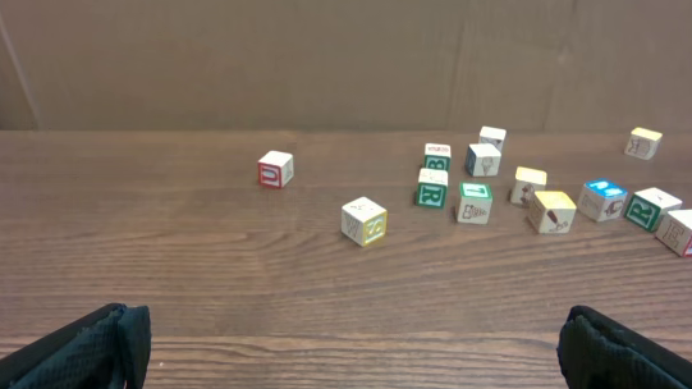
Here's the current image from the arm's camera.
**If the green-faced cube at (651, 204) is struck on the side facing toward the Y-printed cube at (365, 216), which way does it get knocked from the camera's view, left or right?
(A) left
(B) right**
B

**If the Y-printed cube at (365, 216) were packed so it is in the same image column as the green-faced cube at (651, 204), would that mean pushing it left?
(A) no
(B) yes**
A

